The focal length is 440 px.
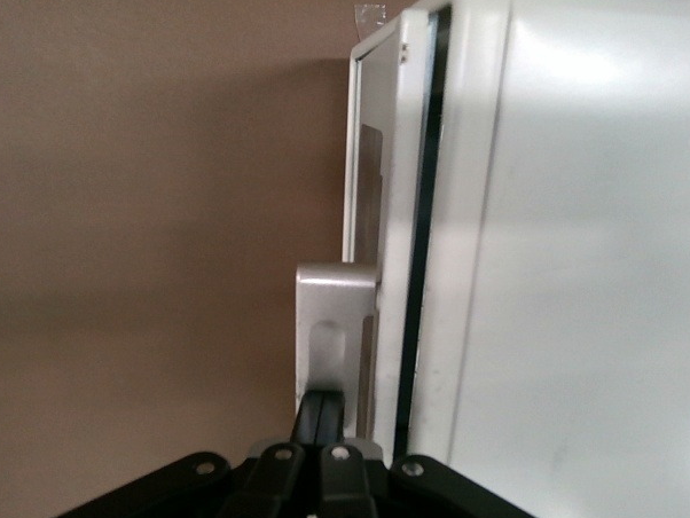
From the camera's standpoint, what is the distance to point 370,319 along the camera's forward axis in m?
0.14

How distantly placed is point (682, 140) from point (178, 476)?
158 mm

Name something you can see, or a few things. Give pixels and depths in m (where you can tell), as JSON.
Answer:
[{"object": "handle", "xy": [334, 300], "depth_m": 0.141}, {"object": "door", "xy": [370, 157]}]

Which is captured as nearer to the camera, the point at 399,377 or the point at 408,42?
the point at 408,42

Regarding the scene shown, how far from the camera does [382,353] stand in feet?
0.46

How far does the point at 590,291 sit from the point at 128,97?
0.28 metres

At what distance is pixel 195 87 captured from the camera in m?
0.29

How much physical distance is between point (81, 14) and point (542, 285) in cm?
29.6

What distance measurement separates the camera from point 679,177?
12.5cm

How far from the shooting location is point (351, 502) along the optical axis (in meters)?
0.08

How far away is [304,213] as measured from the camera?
32.4 centimetres

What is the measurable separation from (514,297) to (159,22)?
26.7 centimetres

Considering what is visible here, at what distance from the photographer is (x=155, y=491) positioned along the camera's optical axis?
0.306 ft

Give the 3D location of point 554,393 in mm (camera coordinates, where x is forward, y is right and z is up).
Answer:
(144, 69, -45)

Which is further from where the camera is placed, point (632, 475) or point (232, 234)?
point (232, 234)

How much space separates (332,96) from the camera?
301mm

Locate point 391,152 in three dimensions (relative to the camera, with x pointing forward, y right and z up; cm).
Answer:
(12.2, 1.3, 2.9)
